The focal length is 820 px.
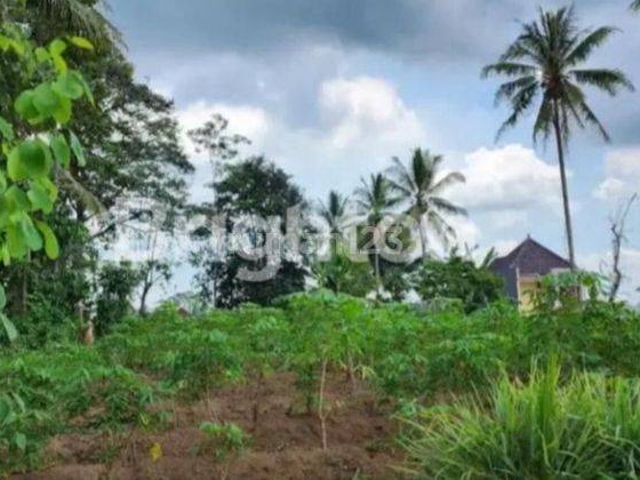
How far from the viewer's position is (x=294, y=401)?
4748 millimetres

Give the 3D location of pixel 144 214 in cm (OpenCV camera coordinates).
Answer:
(-385, -56, 1779)

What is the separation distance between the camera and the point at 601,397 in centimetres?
303

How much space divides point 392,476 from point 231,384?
198 centimetres

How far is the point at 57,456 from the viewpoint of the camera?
3.76 meters

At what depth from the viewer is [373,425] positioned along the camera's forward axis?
175 inches

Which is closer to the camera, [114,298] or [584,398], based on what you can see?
[584,398]

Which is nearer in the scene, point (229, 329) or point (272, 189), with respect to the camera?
point (229, 329)

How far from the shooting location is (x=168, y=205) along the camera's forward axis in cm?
1818

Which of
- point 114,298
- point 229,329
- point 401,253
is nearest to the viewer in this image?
point 229,329

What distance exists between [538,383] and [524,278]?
67.1 feet

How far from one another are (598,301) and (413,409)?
1.45 metres

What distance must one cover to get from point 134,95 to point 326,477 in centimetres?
1466

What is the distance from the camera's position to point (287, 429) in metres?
4.34

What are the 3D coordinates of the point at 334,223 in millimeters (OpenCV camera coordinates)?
(430, -501, 24714)

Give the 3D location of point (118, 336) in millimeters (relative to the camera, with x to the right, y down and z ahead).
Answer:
(-1299, 622, 5215)

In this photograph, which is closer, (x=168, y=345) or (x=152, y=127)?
(x=168, y=345)

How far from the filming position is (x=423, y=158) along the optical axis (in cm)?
2628

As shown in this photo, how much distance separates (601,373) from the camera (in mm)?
3740

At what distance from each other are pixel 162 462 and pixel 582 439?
6.10 feet

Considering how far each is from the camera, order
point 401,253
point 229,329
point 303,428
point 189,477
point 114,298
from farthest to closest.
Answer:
point 401,253
point 114,298
point 229,329
point 303,428
point 189,477

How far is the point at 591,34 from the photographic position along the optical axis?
67.9 feet

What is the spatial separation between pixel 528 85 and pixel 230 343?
1848 centimetres
